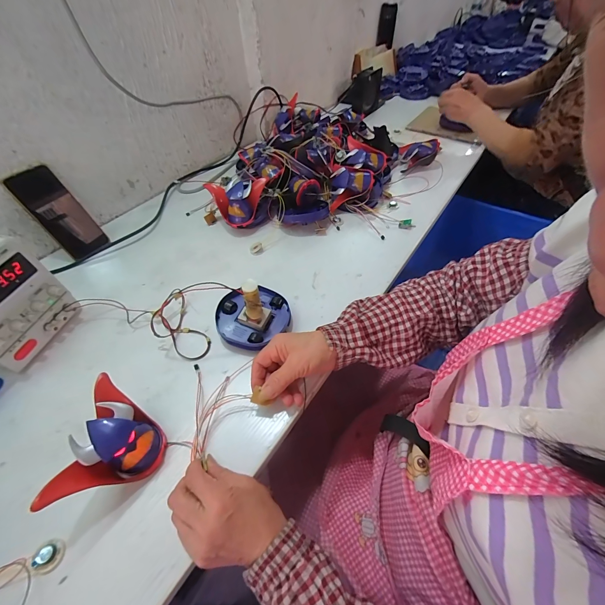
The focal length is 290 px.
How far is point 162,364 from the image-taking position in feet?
1.384

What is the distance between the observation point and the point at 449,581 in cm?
29.3

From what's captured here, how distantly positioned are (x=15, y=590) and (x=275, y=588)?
0.249 metres

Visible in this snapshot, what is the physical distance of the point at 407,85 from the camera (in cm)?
109.8

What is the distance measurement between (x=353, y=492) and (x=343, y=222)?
493 mm

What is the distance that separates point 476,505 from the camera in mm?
203

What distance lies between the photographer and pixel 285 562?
26.2 cm

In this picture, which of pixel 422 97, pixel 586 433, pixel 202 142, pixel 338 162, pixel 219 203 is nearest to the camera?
pixel 586 433

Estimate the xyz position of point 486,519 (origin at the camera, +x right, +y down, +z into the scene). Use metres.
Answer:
(0.123, 0.145, 0.194)

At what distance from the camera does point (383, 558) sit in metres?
0.371

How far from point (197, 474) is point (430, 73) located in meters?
1.454

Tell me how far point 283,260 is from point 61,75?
47.7 cm

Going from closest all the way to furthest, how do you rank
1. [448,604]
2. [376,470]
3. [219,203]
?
1. [448,604]
2. [376,470]
3. [219,203]

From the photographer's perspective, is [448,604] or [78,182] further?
[78,182]

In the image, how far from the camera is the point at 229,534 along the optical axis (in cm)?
26.1

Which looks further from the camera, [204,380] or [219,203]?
[219,203]

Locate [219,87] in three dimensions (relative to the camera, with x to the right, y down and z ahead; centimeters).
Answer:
(-20.6, -53.5, 72.3)

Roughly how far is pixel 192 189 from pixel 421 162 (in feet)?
1.887

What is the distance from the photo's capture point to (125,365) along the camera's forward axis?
42.0cm

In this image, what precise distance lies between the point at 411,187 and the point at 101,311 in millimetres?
688

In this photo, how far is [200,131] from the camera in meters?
0.731

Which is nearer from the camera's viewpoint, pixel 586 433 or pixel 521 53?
pixel 586 433

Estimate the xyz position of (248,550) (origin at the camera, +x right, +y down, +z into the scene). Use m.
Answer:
(-0.049, 0.229, 0.268)
